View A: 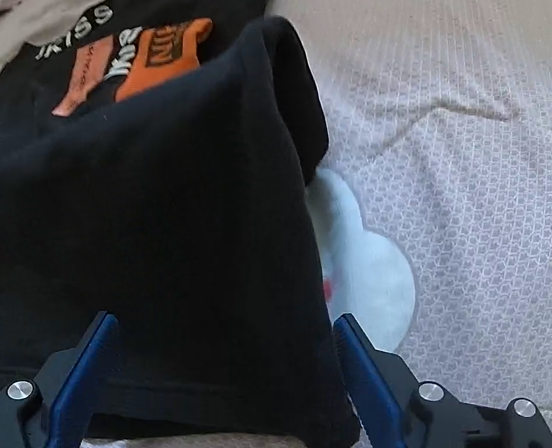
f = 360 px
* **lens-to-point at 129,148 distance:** 12.7 centimetres
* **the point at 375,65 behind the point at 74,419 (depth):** 10.6 centimetres
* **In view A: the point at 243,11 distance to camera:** 20.3 centimetres
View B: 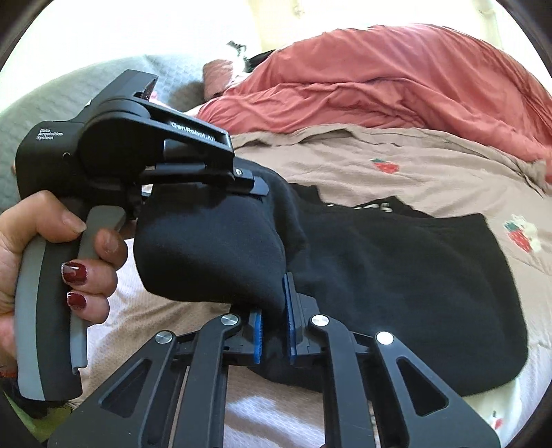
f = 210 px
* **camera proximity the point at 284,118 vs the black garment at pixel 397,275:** the black garment at pixel 397,275
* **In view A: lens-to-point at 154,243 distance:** 13.1 centimetres
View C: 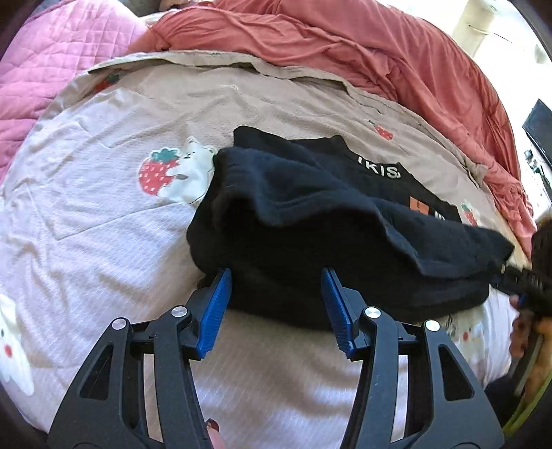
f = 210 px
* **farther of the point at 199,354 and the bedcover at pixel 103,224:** the bedcover at pixel 103,224
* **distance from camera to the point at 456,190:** 37.0 centimetres
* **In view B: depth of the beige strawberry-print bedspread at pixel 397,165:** 32.7 centimetres
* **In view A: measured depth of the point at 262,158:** 10.9 centimetres
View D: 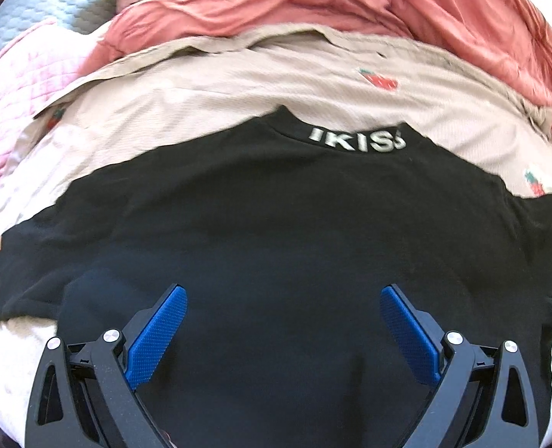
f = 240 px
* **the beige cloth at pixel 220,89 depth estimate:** 24.9 centimetres
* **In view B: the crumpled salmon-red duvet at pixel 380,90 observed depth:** 42.2 centimetres
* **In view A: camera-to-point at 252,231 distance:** 11.5 centimetres
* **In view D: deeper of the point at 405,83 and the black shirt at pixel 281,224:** the point at 405,83
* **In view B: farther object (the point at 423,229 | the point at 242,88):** the point at 242,88
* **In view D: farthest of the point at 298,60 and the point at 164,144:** the point at 298,60
